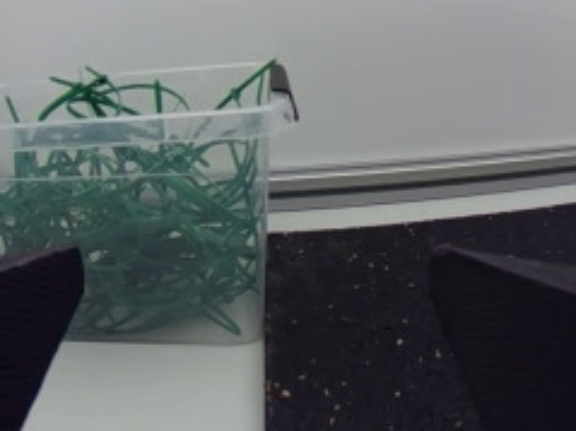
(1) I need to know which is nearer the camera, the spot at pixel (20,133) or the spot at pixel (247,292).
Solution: spot at pixel (20,133)
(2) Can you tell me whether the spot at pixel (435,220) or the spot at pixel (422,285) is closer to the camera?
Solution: spot at pixel (422,285)
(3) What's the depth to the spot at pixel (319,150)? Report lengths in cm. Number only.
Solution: 63
